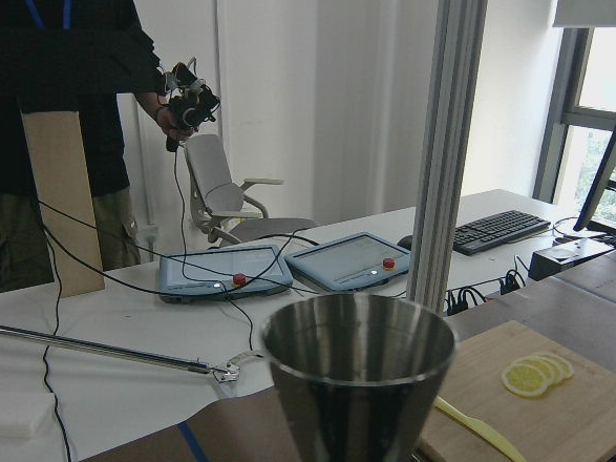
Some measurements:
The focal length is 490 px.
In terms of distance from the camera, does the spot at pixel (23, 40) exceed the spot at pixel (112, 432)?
yes

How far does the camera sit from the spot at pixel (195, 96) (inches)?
44.2

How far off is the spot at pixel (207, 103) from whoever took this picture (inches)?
44.5

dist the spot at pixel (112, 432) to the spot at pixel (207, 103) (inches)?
28.5

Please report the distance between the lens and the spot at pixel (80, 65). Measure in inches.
37.2

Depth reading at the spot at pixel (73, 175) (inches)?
39.3

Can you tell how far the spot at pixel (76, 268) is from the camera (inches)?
41.4

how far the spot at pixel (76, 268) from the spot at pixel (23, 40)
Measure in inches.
17.9

